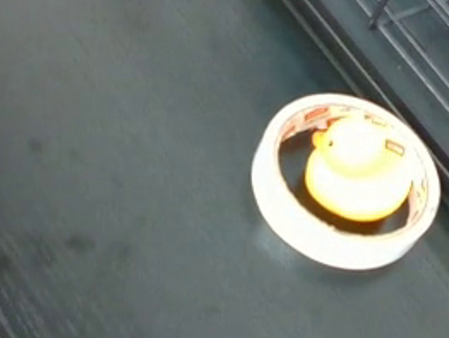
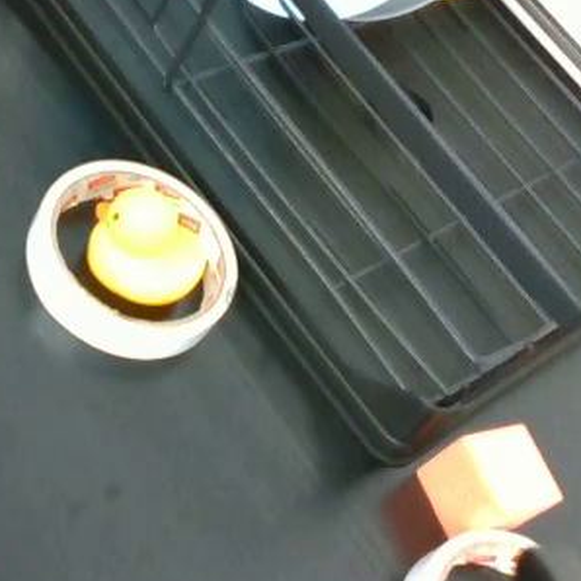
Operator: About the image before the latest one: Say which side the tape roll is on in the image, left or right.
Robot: right
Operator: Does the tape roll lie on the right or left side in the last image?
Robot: left
